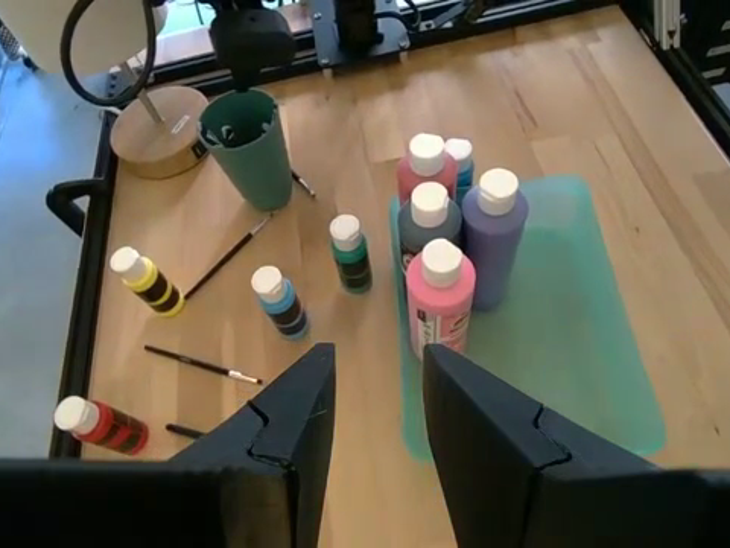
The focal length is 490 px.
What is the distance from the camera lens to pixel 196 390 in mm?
481

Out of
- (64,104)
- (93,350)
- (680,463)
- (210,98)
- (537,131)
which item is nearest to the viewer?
(680,463)

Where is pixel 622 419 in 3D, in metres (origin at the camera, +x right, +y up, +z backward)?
(0.217, -0.123, -0.428)

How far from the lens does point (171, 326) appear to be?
52.0cm

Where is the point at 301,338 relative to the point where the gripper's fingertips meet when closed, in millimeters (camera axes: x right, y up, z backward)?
(-67, -46, -388)

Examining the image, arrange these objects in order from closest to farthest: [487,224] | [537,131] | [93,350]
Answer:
[487,224] < [93,350] < [537,131]

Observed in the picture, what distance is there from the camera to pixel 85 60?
0.470 meters

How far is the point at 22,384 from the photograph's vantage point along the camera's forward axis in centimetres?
143.3

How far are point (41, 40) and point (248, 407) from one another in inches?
21.05

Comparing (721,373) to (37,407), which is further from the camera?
(37,407)

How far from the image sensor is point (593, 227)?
0.465 meters

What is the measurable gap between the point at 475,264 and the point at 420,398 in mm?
135

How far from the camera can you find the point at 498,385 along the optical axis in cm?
8.4

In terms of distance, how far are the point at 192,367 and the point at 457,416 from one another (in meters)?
0.459

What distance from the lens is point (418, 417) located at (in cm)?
44.7

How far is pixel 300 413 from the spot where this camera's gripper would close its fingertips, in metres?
0.040

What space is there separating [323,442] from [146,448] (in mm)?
447

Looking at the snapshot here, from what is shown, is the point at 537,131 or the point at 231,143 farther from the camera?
the point at 537,131

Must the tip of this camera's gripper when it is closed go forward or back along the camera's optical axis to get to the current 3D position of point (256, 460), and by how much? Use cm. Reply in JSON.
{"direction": "back", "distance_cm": 5.2}

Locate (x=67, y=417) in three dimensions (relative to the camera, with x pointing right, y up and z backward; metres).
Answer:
(-0.239, -0.115, -0.375)

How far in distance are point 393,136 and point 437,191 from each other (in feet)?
0.917

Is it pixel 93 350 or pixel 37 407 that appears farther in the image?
pixel 37 407

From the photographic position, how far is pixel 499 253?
39.6cm

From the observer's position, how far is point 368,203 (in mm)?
572

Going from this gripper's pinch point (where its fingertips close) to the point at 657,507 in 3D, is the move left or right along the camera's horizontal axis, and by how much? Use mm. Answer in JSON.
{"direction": "right", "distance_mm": 21}

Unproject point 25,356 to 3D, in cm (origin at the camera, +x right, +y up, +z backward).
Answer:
(-108.2, -26.4, -148.0)

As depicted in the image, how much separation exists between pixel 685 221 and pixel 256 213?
1.502 feet
